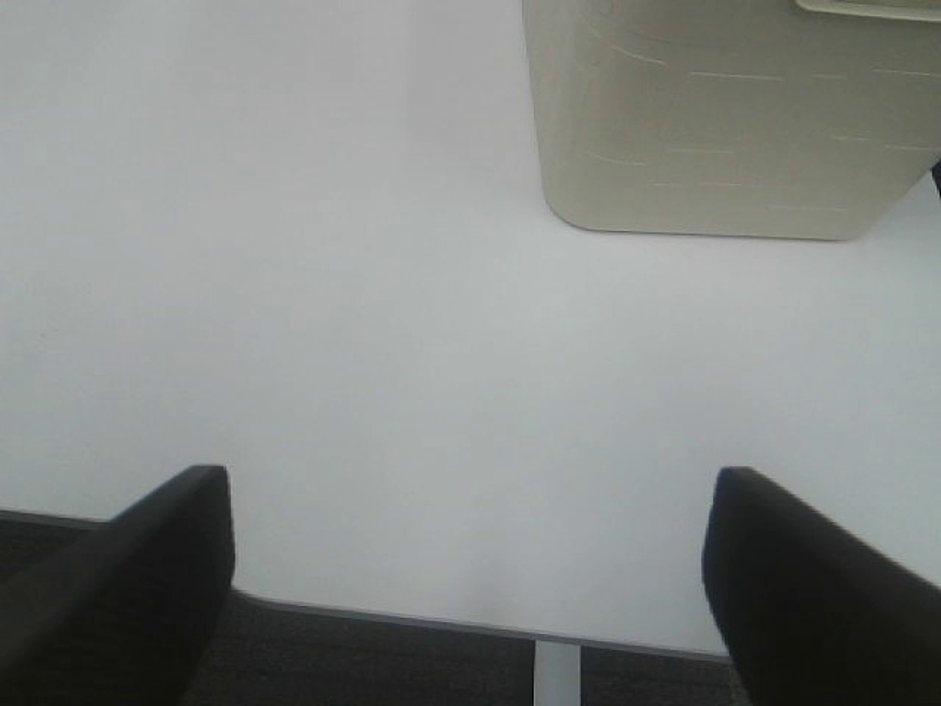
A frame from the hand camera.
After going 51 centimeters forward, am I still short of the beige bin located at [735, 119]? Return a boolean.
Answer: false
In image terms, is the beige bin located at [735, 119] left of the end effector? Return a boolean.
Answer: false
